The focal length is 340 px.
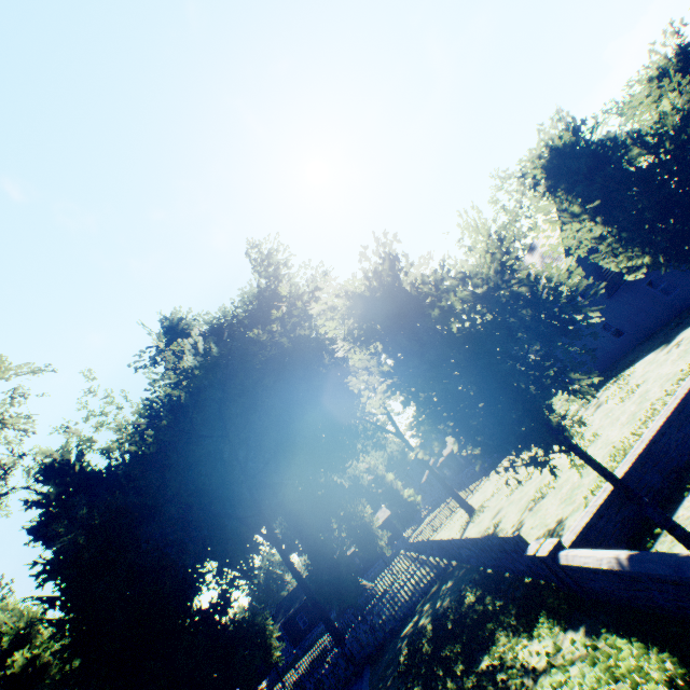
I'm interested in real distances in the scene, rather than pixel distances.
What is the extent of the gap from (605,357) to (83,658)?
40.5 m

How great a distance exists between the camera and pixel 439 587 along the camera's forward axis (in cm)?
1588

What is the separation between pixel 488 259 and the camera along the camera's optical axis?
6.19m

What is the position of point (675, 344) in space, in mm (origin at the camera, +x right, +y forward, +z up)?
(15340, 16016, 25)

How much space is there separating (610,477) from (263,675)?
62.0m

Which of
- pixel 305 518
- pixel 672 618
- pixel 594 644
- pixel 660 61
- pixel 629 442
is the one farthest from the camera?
pixel 305 518

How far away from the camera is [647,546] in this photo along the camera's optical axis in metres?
6.19

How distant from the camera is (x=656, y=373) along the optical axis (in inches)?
582

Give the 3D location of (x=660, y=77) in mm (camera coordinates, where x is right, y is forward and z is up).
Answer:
(10640, 11641, 9040)

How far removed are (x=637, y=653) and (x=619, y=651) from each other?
31 centimetres

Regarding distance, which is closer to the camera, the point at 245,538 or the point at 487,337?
the point at 487,337

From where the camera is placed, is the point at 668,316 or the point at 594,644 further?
the point at 668,316

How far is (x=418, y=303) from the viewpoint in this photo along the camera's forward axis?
6.77 meters

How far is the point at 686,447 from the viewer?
7.50 metres

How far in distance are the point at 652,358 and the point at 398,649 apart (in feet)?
59.0

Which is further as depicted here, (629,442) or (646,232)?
(629,442)

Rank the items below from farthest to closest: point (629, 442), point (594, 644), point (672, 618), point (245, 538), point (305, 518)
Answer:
point (305, 518) → point (245, 538) → point (629, 442) → point (594, 644) → point (672, 618)

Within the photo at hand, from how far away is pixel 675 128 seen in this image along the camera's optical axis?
26.7 feet

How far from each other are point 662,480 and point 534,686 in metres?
4.74

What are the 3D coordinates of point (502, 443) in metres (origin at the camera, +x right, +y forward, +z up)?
(2.82, 6.15, -1.76)

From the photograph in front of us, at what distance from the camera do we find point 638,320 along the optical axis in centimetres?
2334

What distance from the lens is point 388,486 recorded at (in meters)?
61.8

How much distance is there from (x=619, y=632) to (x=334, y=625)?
17594 mm
